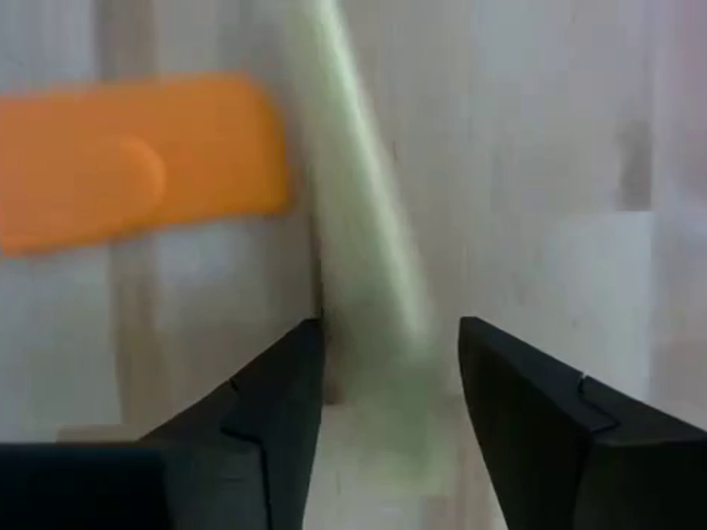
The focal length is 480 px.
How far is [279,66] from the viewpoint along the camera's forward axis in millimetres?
104

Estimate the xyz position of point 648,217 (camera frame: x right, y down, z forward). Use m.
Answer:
(0.075, -0.012, 0.120)

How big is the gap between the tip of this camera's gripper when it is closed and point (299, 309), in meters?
0.024

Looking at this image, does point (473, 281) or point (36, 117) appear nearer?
point (36, 117)

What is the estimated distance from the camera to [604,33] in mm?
115

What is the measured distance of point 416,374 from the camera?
11.5 centimetres

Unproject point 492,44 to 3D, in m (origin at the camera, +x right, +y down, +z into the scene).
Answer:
(0.033, -0.052, 0.111)

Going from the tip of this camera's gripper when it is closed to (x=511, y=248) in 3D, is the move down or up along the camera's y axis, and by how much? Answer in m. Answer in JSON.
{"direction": "up", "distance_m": 0.022}

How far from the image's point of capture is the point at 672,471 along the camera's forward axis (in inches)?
1.86

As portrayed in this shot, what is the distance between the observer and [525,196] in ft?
0.378

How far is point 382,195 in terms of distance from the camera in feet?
0.361

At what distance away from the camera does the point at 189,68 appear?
4.00 inches

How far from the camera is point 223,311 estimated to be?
107 mm

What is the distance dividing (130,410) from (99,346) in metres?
0.016

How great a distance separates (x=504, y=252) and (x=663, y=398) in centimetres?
6.0

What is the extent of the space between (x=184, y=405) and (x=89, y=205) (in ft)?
0.156

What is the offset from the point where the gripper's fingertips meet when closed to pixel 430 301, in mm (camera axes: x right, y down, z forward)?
(8, -9, 4)

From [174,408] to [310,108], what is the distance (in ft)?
0.241

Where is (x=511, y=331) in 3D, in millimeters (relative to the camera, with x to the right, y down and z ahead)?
(39, 16, 117)

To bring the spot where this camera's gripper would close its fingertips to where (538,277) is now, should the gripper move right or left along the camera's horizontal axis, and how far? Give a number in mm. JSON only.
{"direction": "right", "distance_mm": 35}

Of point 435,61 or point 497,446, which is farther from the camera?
point 435,61

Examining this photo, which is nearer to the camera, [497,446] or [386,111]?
[497,446]

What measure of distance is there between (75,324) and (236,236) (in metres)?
0.039

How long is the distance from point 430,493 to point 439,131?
0.287 feet

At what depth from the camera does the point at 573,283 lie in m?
0.119
